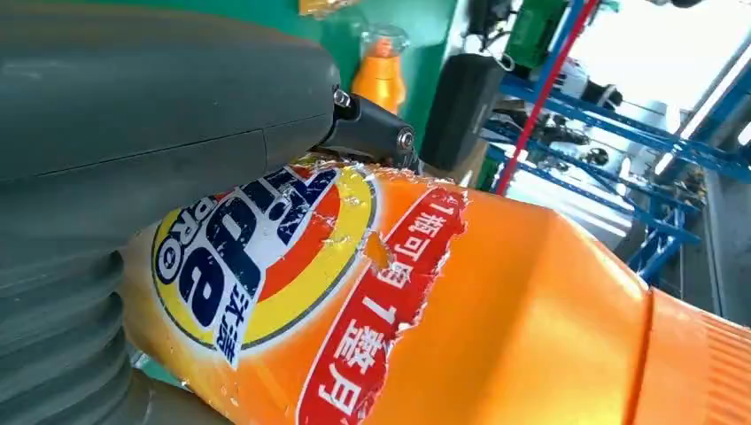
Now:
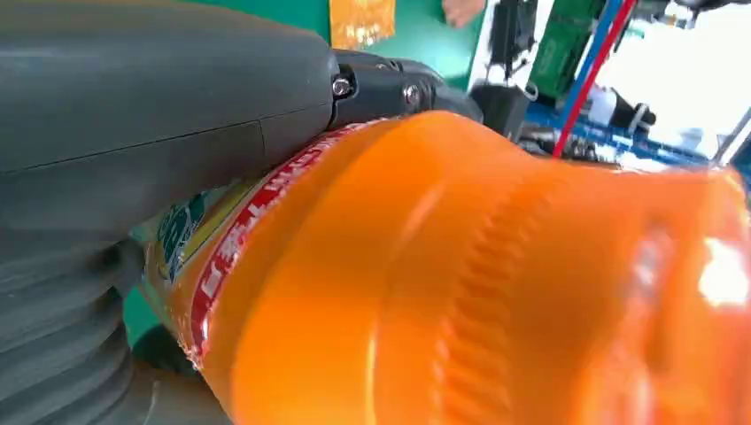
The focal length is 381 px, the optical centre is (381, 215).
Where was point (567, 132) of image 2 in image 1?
[538, 108]
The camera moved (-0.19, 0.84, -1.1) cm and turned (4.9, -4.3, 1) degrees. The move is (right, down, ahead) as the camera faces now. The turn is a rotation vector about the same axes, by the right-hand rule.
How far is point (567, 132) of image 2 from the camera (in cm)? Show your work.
Same point in image 1: (538, 108)
Lens distortion: small
Corrected for the turn = (538, 108) rotated by (-4.9, 4.3, -1) degrees = (567, 136)
Shift in y = 136 - 132 = 4 px, too small to triangulate
Depth by eye ≈ 213.7 cm
